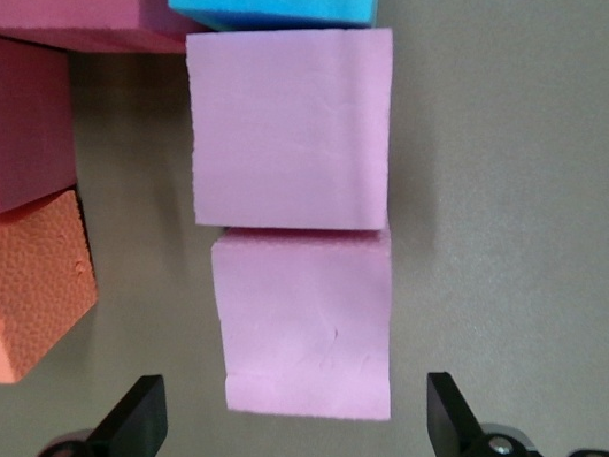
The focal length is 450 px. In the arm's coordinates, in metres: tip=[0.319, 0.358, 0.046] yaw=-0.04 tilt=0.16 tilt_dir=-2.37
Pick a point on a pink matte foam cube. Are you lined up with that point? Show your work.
Pink matte foam cube: pixel (302, 295)
Where the gripper would land: (297, 379)
Offset right in the picture ≈ 0.005 m
Offset up in the picture ≈ 0.037 m
Picture right, in the arm's axes = (cos(yaw), sin(yaw)) = (cos(-0.04), sin(-0.04)) = (0.999, -0.040)
Picture up, in the arm's axes = (-sin(yaw), cos(yaw)) = (0.040, 0.999)
Move = offset right · picture right + offset up · picture up = 0.005 · (0.999, -0.040) + 0.037 · (0.040, 0.999) = (0.006, 0.037) m
New position = tip + move = (0.319, 0.358) + (0.006, 0.037) = (0.325, 0.395) m
Length of the move = √(0.006² + 0.037²) = 0.037 m
Lined up (within 0.02 m)? 0.037 ≥ 0.02, so no
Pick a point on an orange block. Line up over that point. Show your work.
Orange block: pixel (27, 284)
Where the gripper would land: (297, 379)
Offset right in the picture ≈ -0.108 m
Offset up in the picture ≈ 0.032 m
Picture right, in the arm's axes = (cos(yaw), sin(yaw)) = (cos(-0.04), sin(-0.04)) = (0.999, -0.040)
Picture up, in the arm's axes = (-sin(yaw), cos(yaw)) = (0.040, 0.999)
Move = offset right · picture right + offset up · picture up = -0.108 · (0.999, -0.040) + 0.032 · (0.040, 0.999) = (-0.107, 0.036) m
New position = tip + move = (0.319, 0.358) + (-0.107, 0.036) = (0.212, 0.394) m
Length of the move = √((-0.107)² + 0.036²) = 0.113 m
Lined up already (within 0.02 m)? 0.113 ≥ 0.02, so no
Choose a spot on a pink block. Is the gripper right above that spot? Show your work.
Pink block: pixel (292, 105)
Where the gripper would land: (297, 379)
Offset right in the picture ≈ 0.003 m
Offset up in the picture ≈ 0.098 m
Picture right, in the arm's axes = (cos(yaw), sin(yaw)) = (cos(-0.04), sin(-0.04)) = (0.999, -0.040)
Picture up, in the arm's axes = (-sin(yaw), cos(yaw)) = (0.040, 0.999)
Move = offset right · picture right + offset up · picture up = 0.003 · (0.999, -0.040) + 0.098 · (0.040, 0.999) = (0.007, 0.098) m
New position = tip + move = (0.319, 0.358) + (0.007, 0.098) = (0.326, 0.456) m
Length of the move = √(0.007² + 0.098²) = 0.098 m
Lined up (within 0.02 m)? 0.098 ≥ 0.02, so no
